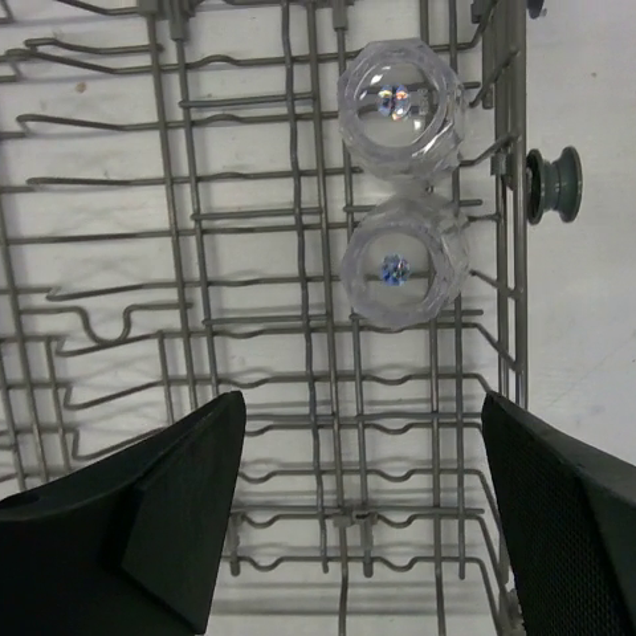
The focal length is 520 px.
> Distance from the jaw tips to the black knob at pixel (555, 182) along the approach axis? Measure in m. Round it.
0.09 meters
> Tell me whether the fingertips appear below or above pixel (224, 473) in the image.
Above
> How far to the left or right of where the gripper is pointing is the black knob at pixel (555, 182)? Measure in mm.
Right by 74 millimeters
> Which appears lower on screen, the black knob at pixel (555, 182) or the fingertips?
The fingertips
